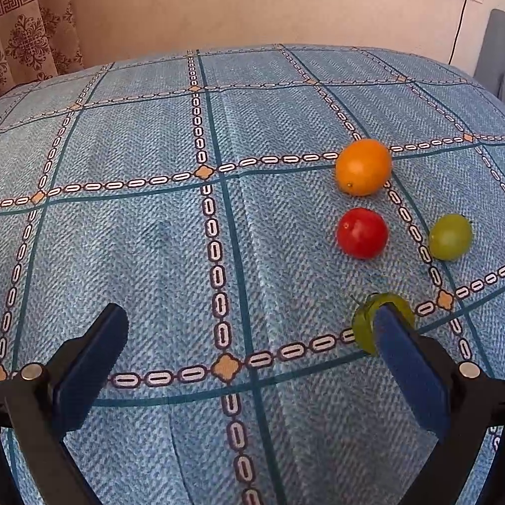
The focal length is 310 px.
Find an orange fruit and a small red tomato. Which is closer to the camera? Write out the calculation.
Orange fruit: at (363, 167), depth: about 17.7 cm
Small red tomato: at (363, 233), depth: about 15.1 cm
Comparison: 15.1 < 17.7
Closer: small red tomato
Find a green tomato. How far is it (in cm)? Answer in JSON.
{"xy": [451, 233], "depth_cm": 14.9}
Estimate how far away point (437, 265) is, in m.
0.160
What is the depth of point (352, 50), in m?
0.394
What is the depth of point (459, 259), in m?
0.161
